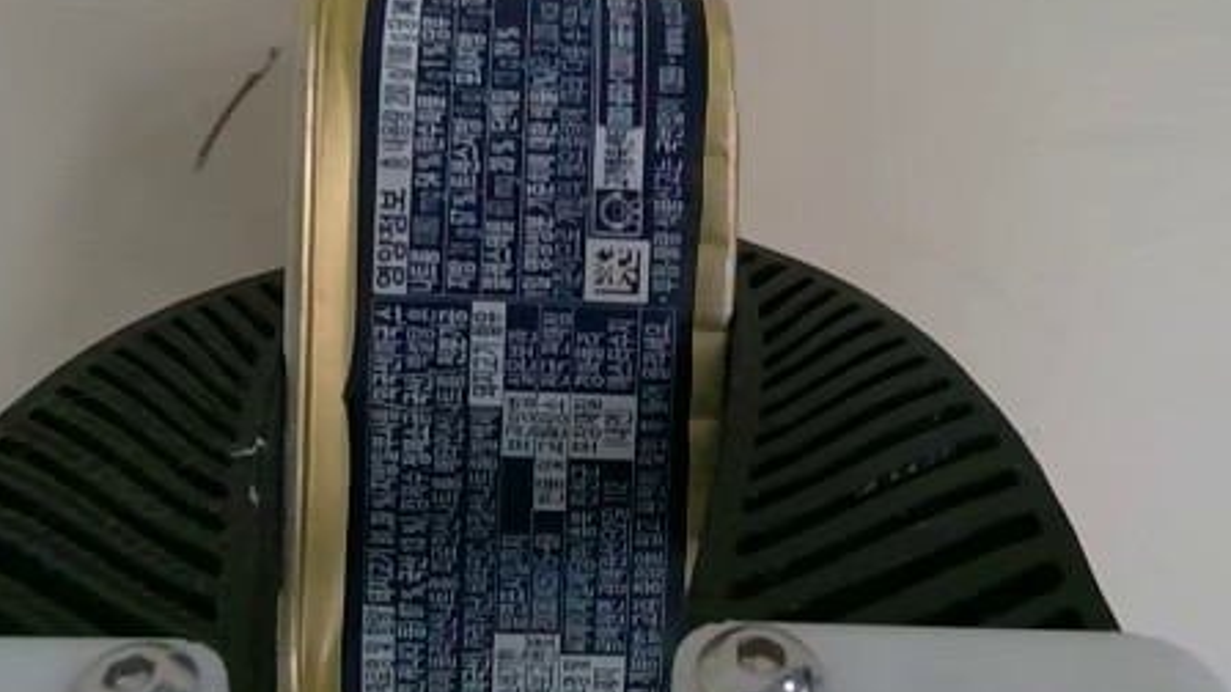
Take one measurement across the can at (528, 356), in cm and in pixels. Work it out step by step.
Real size ≈ 4.6 cm
Edges: (286, 349), (723, 363)
Size in pixels = √((723 - 286)² + (363 - 349)²) = 437 px
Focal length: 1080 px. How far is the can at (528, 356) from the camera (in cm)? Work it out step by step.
Depth = focal length × real size / size in pixels = 1080 × 4.6 / 437 = 11.4 cm
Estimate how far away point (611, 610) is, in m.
0.11
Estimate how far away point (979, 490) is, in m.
0.09
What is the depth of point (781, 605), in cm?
8.1
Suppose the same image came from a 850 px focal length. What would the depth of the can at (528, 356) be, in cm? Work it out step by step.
Depth = focal length × real size / size in pixels = 850 × 4.6 / 437 = 8.9 cm
